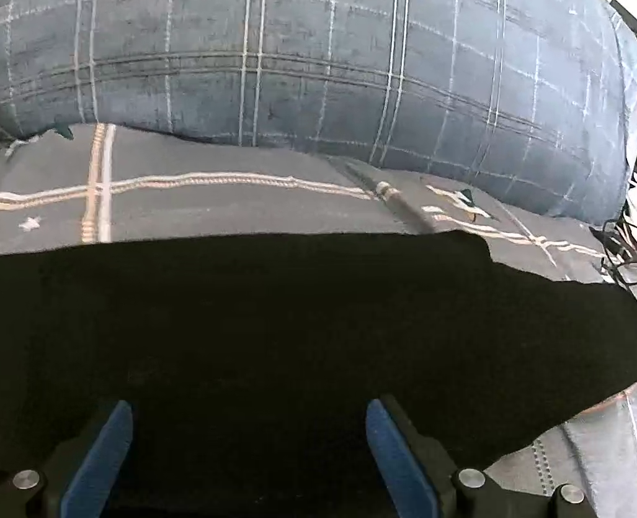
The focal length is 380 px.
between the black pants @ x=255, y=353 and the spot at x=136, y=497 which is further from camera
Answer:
The black pants @ x=255, y=353
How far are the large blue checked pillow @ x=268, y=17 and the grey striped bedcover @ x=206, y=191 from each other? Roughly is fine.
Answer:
194mm
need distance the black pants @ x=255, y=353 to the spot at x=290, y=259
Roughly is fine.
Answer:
48mm
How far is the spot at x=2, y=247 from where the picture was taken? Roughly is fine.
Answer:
176mm
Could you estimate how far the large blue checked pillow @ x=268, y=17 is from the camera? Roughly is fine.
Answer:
315mm
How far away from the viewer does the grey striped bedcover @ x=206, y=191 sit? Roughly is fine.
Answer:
270mm
